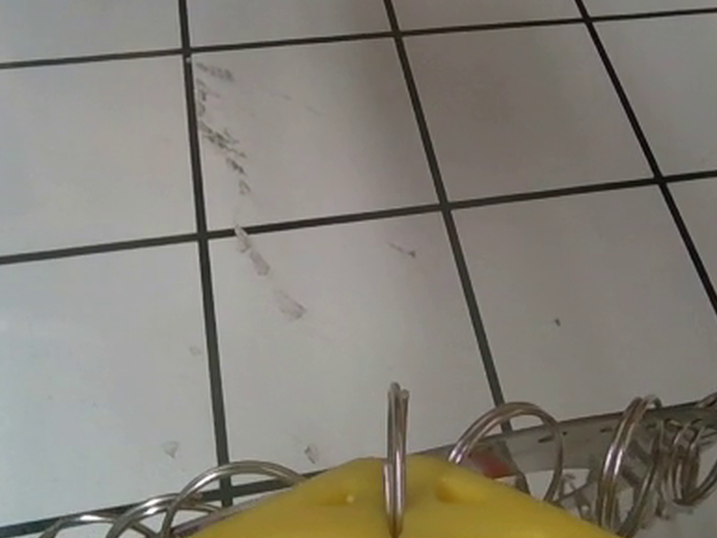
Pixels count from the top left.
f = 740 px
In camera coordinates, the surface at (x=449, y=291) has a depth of 291 mm.
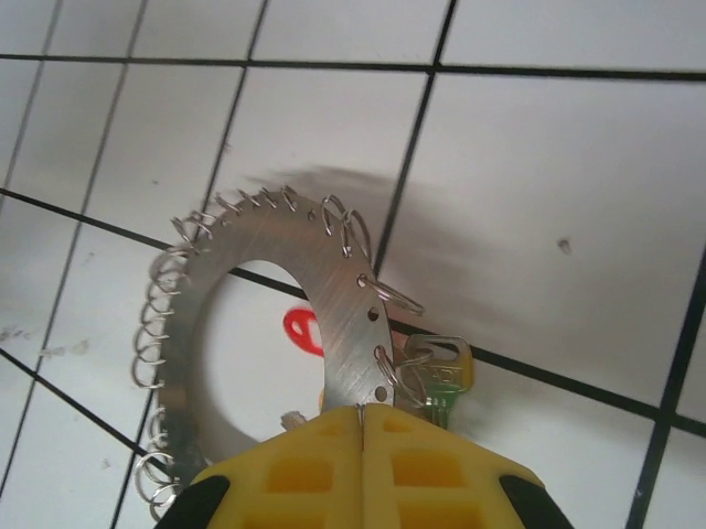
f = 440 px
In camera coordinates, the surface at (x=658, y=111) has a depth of 133 mm.
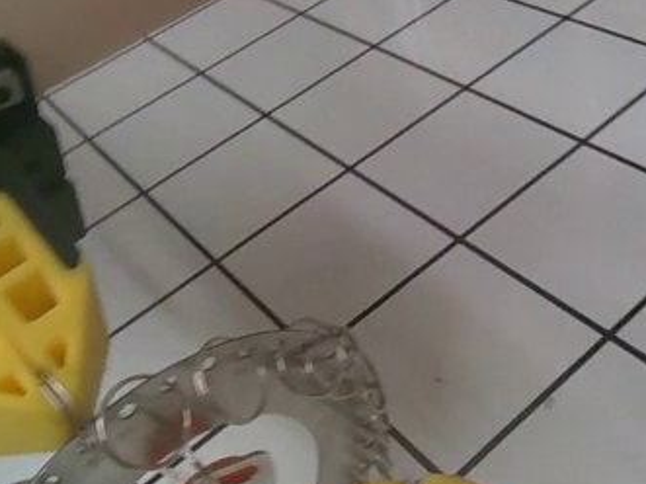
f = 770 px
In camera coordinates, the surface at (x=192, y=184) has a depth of 513 mm.
